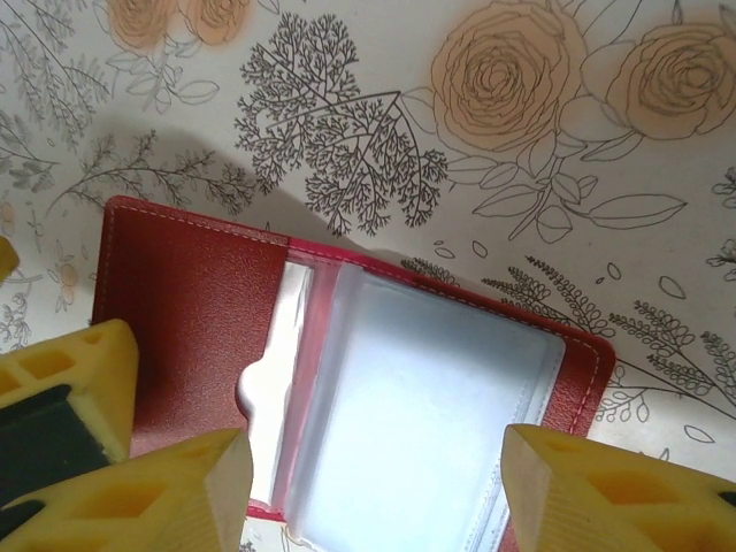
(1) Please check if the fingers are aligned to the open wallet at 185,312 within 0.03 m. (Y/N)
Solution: N
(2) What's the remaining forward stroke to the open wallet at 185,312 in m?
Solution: about 0.061 m
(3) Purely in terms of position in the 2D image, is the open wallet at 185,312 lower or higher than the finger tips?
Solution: higher
